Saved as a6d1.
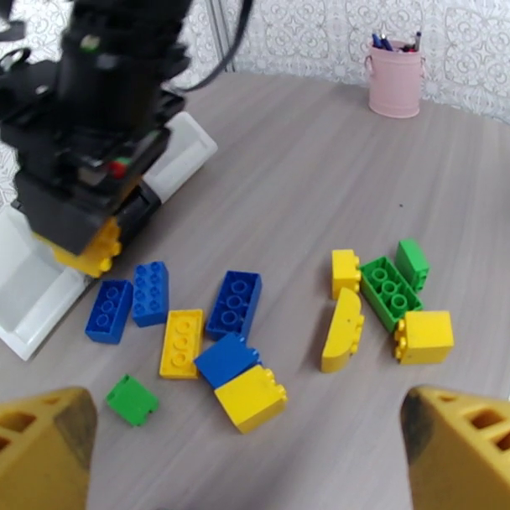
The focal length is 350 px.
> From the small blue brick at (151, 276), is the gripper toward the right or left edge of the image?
right
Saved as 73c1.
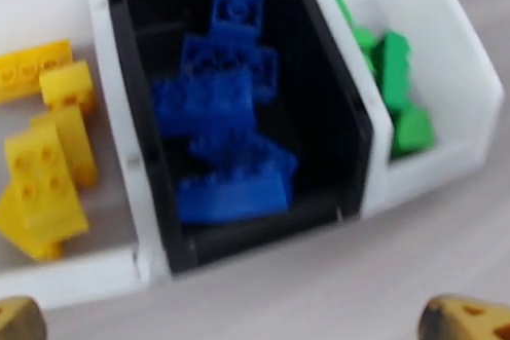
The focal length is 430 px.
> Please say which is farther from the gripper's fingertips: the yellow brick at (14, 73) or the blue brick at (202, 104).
yellow brick
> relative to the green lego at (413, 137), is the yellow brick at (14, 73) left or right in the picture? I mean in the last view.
left
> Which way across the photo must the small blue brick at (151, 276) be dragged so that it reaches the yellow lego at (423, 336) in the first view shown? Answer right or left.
right
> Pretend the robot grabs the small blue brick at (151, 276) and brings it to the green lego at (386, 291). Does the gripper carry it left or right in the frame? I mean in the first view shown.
right
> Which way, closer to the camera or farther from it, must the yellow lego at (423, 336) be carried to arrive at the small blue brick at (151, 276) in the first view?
farther
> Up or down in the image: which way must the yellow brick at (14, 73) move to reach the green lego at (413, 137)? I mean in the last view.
down
